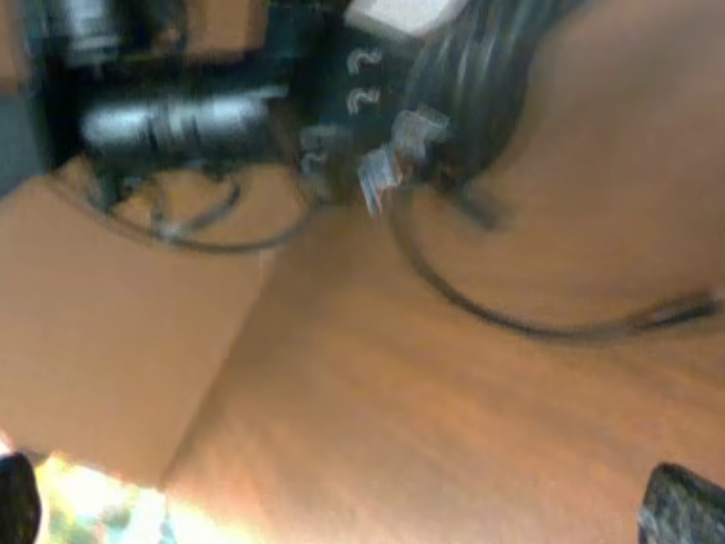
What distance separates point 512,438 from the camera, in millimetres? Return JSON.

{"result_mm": 393}

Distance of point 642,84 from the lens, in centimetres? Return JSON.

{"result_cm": 45.6}

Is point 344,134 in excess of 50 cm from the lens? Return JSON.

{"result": false}

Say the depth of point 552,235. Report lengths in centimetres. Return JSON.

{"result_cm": 45.7}

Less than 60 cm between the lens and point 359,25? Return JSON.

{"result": true}

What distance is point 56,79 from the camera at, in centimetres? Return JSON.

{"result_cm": 28.8}

